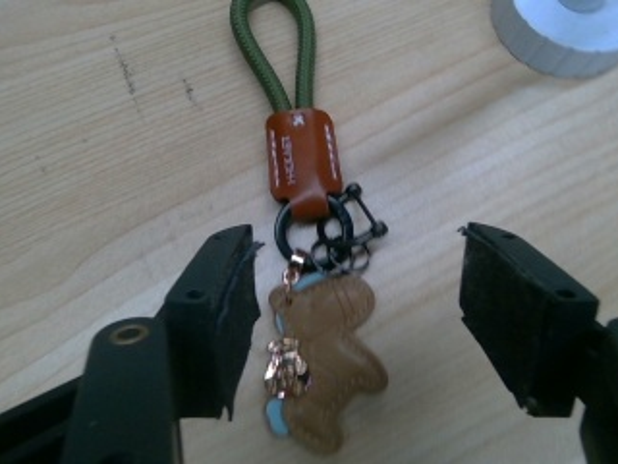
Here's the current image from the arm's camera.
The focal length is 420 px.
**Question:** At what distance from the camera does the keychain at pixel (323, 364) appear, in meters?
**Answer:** The camera is 0.140 meters from the keychain at pixel (323, 364).

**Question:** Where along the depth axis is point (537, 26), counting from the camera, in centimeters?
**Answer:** It's about 15.5 centimeters away.

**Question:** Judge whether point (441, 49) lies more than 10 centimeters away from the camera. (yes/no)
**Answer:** yes

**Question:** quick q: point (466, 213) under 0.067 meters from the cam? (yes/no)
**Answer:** no

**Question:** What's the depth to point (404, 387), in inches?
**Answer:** Approximately 5.6 inches.

